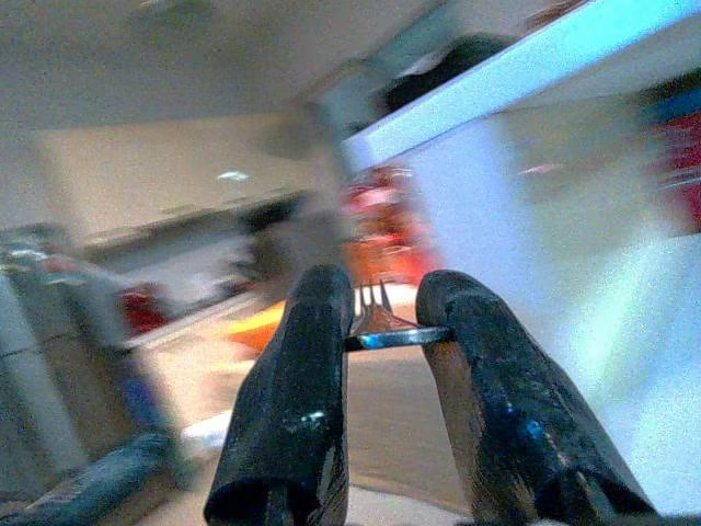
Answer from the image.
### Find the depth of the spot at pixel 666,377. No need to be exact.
39 centimetres

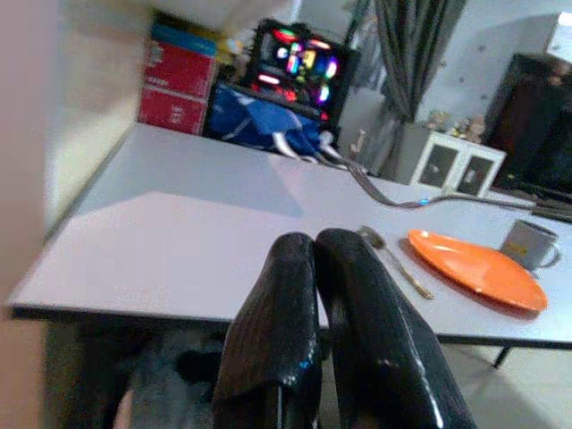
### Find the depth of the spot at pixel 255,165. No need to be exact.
82 centimetres

